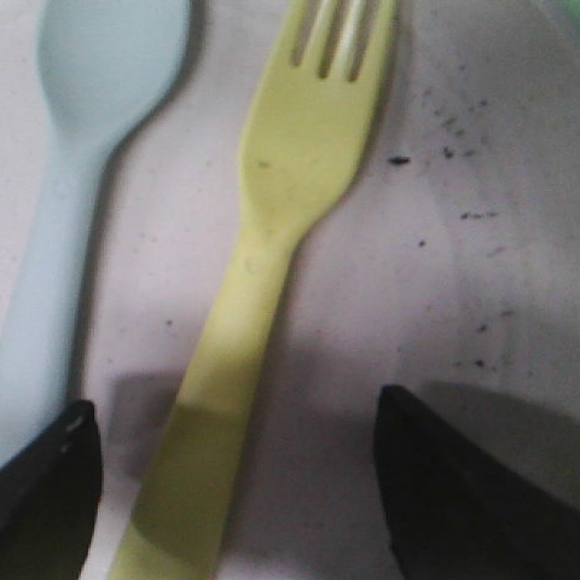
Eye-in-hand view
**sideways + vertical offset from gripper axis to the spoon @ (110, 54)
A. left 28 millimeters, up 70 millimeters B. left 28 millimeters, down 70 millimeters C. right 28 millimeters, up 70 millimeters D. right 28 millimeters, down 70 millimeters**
A

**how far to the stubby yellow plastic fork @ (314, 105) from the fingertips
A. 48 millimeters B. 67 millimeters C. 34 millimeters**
B

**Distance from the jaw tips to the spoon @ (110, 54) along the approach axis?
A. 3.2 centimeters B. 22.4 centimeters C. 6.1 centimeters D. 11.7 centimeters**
A

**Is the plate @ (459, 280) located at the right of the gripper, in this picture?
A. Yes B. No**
A

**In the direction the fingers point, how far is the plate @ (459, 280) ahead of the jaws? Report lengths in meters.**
0.015 meters

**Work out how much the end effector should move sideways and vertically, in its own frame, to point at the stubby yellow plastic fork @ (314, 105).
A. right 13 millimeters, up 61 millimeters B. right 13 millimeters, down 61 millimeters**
A

